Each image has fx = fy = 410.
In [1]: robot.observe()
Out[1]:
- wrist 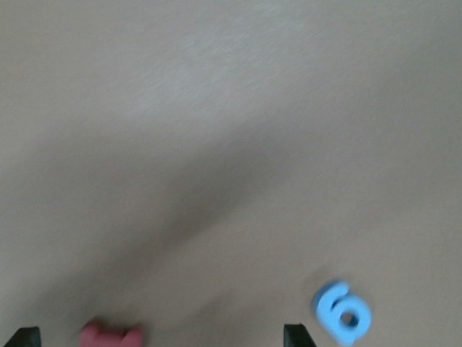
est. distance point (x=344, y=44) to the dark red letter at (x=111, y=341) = 200 millimetres
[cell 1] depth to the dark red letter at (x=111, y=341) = 212 millimetres
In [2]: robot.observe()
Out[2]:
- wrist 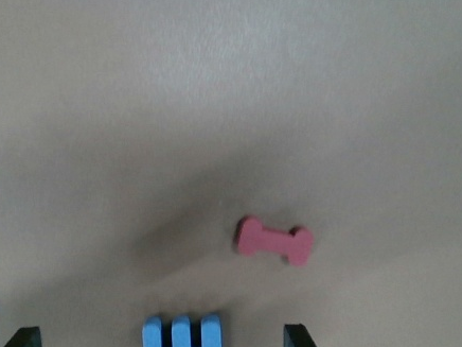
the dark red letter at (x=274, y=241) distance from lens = 184 millimetres
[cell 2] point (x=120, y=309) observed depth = 189 millimetres
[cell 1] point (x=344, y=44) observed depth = 223 millimetres
